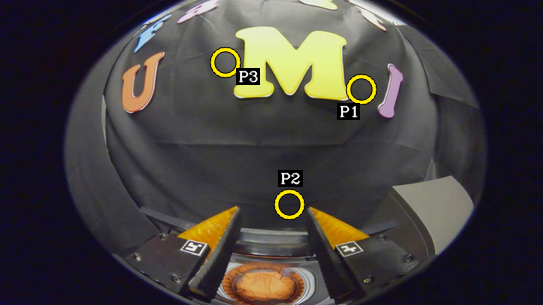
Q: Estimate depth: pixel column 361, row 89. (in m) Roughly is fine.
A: 0.38 m
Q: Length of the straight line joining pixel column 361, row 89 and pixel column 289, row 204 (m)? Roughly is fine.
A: 0.59 m
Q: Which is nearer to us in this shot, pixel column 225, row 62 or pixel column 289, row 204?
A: Pixel column 225, row 62
